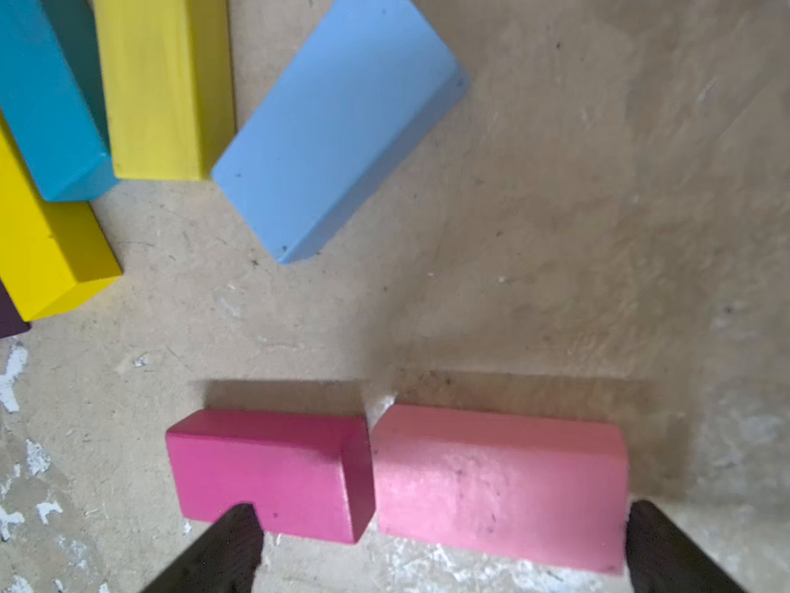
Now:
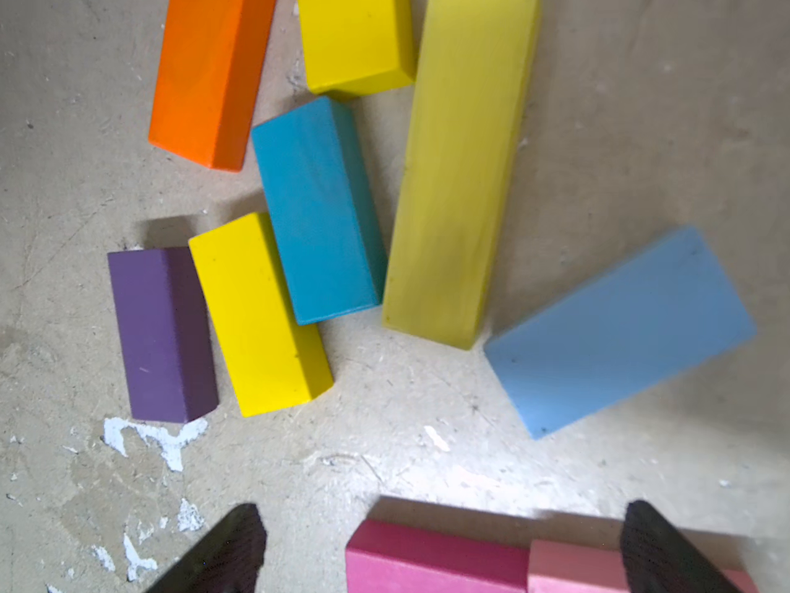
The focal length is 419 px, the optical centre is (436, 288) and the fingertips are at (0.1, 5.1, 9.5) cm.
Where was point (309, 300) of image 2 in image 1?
[45, 167]
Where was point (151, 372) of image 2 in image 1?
out of view
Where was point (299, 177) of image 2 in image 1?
[3, 28]
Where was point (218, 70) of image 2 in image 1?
out of view
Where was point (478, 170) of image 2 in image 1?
out of view
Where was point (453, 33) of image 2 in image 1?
out of view
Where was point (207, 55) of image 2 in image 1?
out of view
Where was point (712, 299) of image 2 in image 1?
[406, 38]
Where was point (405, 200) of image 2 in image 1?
[101, 20]
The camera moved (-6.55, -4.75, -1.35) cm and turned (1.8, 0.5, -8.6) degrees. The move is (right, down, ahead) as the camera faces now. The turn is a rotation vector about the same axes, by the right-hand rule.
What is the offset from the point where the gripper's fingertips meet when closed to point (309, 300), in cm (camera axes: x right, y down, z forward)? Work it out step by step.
Match in image 1: (45, 167)
Lens distortion: small
Without the rotation = (45, 167) rotated by (-1.8, -0.5, 8.6) degrees = (64, 123)
Shift in x = 64 - 309 = -245 px
Pixels from centre = 64 - 436 = -372 px
Depth = (focal length * move right - pixels from centre * move ahead) / shift = (419 * (-6.55) - (-372) * (-1.35)) / (-245) = (-2744.45 - 502.2) / (-245) = -3246.65 / (-245) = 13.3 cm
Right of the camera = (x - centre x) * depth / focal length = (309 - 436) * 13.3 / 419 = -4.0 cm
Down from the camera = (y - centre y) * depth / focal length = (300 - 288) * 13.3 / 419 = 0.4 cm
From the fingertips = (right, down, depth) - fingertips = (-4.0, 0.4, 13.3) - (0.1, 5.1, 9.5) = (-4.1, -4.7, 3.8) cm
Between the fingers? no
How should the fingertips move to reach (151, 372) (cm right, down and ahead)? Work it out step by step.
Match in image 1: out of view, so can't triangulate
Depth by eye ~ 15.5 cm
Right of the camera ~ -10.6 cm
Down from the camera ~ 2.9 cm
From the fingertips = (right, down, depth) - fingertips = (-10.6, 2.9, 15.5) - (0.1, 5.1, 9.5) = (-10.7, -2.2, 6.0) cm
Between the fingers? no
